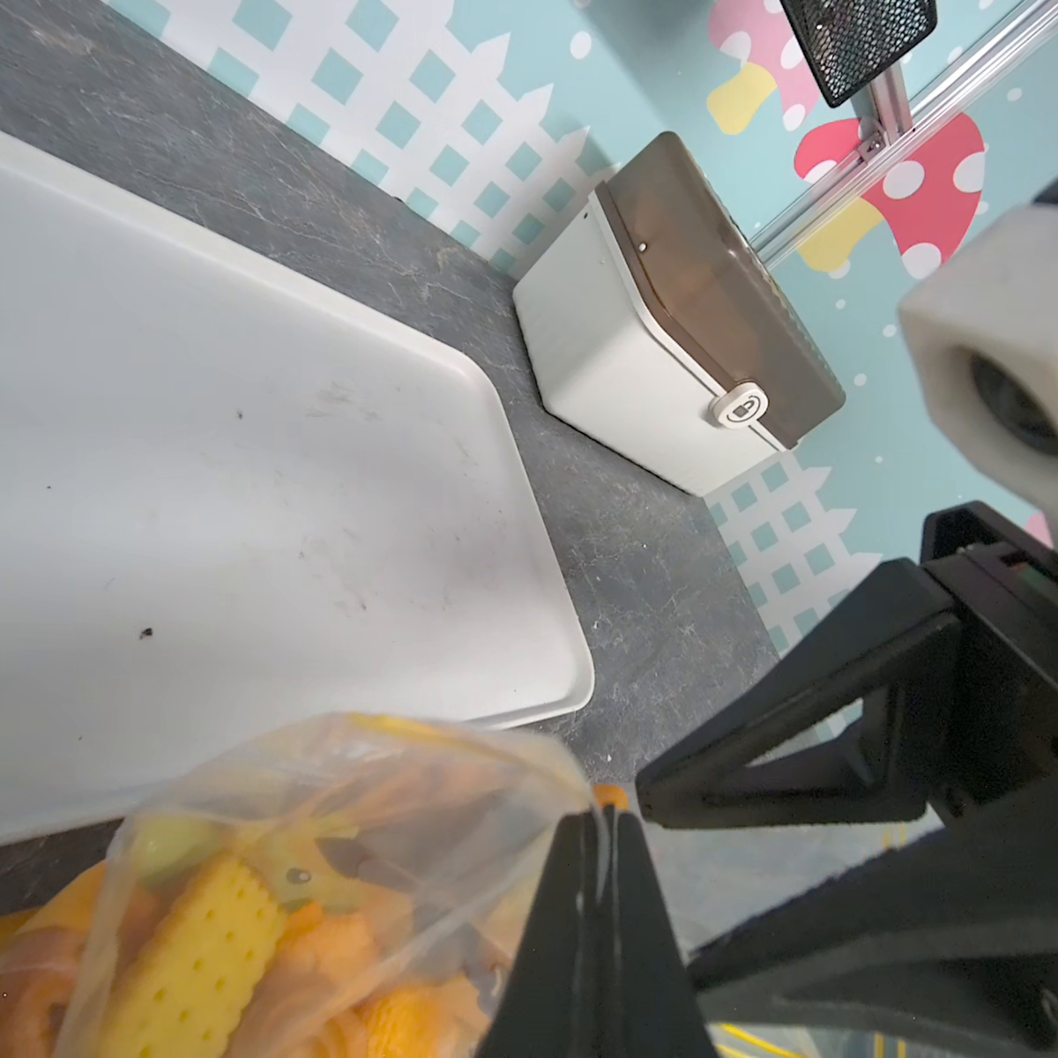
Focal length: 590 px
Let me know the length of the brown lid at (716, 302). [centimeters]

32.9

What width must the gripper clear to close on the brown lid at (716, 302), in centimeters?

9.1

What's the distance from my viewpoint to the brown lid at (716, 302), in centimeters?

49.6

